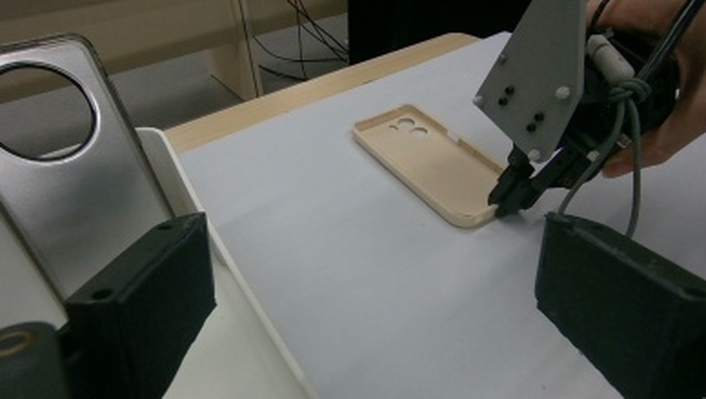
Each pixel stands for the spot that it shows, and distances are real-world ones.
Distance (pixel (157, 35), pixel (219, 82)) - 64 cm
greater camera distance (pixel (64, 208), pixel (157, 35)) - Pixel (157, 35)
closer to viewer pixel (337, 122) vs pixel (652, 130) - Pixel (652, 130)
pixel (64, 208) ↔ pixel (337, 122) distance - 27 cm
